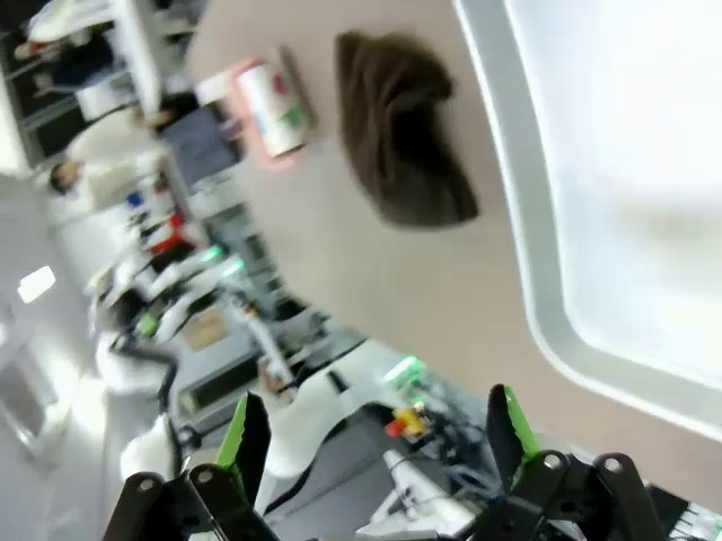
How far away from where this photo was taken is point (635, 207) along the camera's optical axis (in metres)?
0.187

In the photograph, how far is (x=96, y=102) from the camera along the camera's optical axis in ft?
12.638

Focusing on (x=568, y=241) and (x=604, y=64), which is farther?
(x=568, y=241)

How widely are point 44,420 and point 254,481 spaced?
3396 millimetres

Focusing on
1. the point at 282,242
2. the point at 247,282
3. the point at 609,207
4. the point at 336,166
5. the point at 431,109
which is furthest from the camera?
the point at 247,282

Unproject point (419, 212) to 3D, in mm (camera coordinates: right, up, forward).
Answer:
(43, 49, 304)

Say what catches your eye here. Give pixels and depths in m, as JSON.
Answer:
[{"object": "cloth", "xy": [402, 124], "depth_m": 0.271}]

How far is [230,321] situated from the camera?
3.249 meters

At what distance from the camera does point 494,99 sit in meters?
0.207

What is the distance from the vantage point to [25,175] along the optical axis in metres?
3.916

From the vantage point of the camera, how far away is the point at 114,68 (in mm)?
3037

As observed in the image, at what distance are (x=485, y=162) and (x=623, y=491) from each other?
238 mm

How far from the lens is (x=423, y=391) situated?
84.5cm

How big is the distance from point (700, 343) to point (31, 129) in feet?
19.977

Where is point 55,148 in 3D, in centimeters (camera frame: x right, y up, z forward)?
(-396.6, 168.5, 409.8)

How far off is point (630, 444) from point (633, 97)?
10.04 inches

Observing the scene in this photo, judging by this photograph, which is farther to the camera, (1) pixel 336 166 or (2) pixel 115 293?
(2) pixel 115 293

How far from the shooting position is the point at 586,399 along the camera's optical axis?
28.6 centimetres
